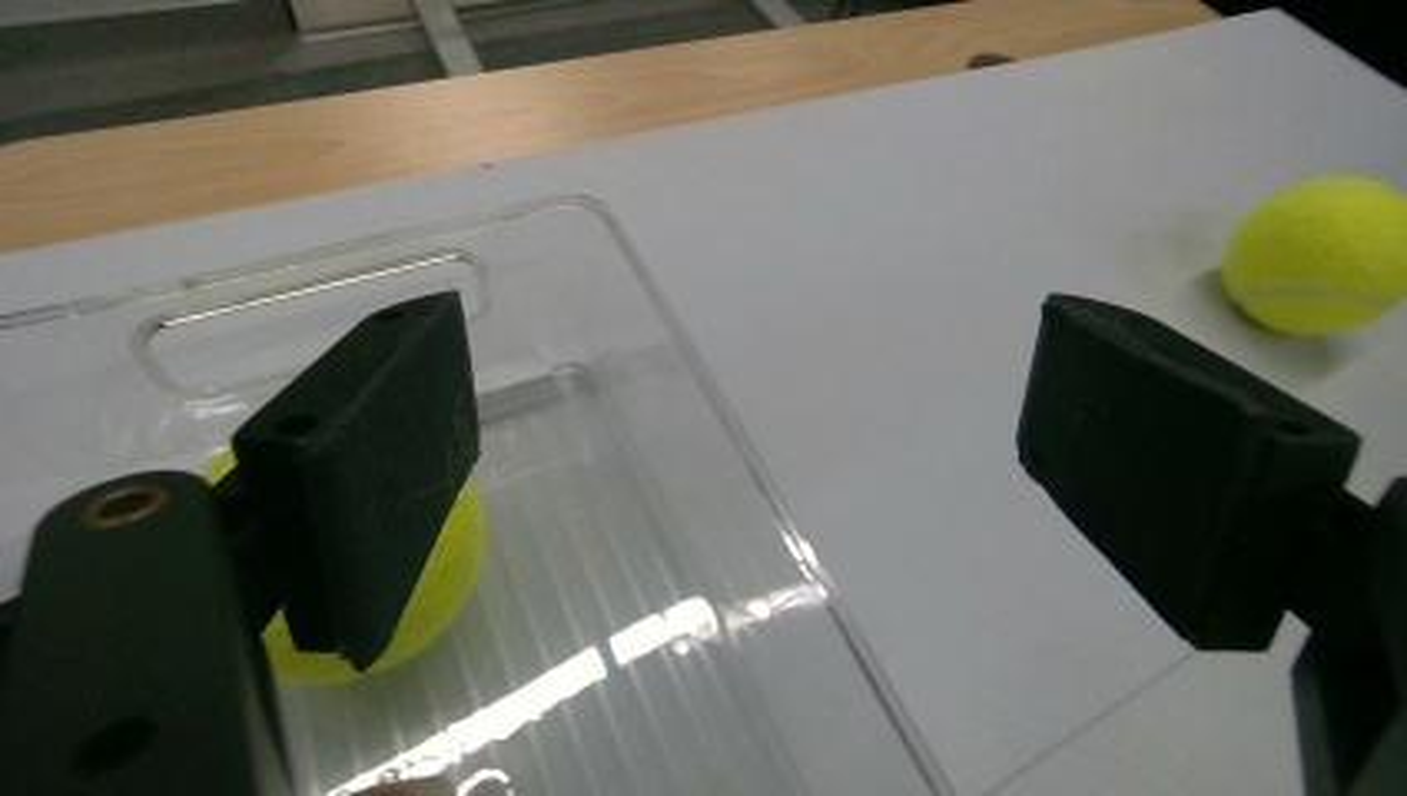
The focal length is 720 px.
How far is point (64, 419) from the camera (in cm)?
18.8
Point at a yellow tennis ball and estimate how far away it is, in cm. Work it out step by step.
Pixel: (1315, 250)
Opposite edges: (1314, 177), (1314, 333)
Size in the image = 333 - 177 = 156 px
True size ≈ 6.5 cm
Depth = focal length * true size / size in the image = 720 * 6.5 / 156 = 30.0 cm
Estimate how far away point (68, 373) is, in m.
0.175
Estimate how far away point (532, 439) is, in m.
0.239
